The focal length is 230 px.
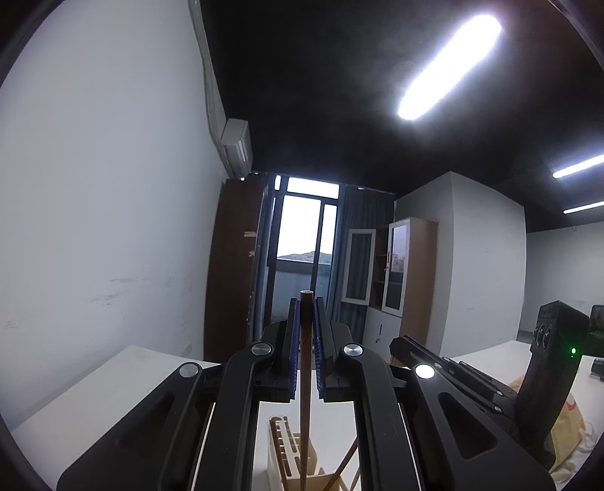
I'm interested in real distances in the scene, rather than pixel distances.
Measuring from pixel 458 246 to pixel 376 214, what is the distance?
1.518 meters

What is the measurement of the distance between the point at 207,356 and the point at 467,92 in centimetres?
338.9

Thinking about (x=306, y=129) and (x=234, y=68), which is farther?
(x=306, y=129)

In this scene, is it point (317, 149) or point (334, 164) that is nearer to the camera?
point (317, 149)

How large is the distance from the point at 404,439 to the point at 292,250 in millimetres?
3369

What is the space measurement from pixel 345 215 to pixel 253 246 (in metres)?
1.635

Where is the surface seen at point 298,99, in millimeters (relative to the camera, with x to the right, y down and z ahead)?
(-65, -1317, 1733)

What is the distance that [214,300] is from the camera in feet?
7.056

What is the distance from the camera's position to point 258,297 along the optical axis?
124.55 inches

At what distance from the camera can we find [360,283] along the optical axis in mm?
3155

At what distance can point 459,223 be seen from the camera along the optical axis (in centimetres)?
206.1

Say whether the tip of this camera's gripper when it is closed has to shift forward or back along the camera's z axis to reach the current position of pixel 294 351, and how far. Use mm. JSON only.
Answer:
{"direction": "back", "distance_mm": 45}

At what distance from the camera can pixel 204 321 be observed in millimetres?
2119

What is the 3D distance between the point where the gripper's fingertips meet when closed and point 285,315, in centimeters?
336.4

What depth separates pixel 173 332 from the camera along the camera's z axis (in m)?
1.348

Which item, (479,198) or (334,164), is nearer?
(479,198)

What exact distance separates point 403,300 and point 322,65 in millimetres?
2266

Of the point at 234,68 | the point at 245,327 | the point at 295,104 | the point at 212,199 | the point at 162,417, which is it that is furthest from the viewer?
the point at 245,327

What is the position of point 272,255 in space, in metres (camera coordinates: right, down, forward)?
(-0.487, 0.081, 3.329)

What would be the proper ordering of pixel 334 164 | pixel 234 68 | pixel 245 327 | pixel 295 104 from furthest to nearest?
1. pixel 334 164
2. pixel 245 327
3. pixel 295 104
4. pixel 234 68

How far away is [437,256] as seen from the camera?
2.276 meters

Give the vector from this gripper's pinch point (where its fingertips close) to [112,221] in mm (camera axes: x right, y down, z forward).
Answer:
(-737, -142, 520)

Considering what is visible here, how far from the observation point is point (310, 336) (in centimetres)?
11.6

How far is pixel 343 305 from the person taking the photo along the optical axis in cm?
320.0

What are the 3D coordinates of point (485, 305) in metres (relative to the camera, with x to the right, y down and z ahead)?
(2.055, 0.633, 2.028)

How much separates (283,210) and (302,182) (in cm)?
53.8

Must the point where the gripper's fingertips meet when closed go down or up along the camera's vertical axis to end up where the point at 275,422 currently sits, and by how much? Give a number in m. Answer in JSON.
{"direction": "down", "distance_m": 0.246}
